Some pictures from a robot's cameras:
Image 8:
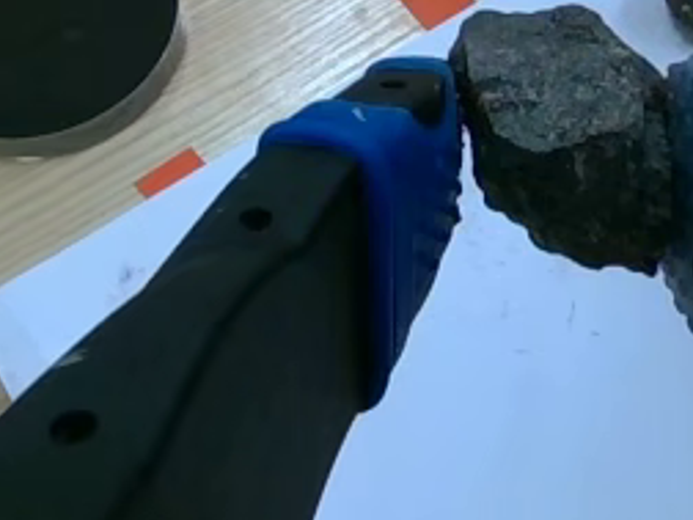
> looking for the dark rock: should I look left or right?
right
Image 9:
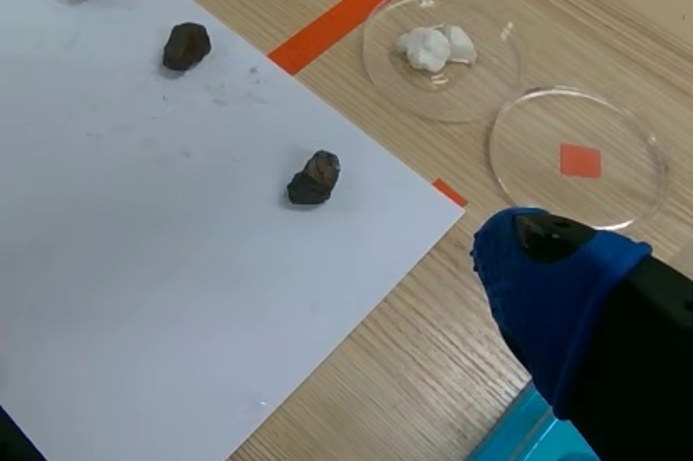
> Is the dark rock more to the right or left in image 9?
left
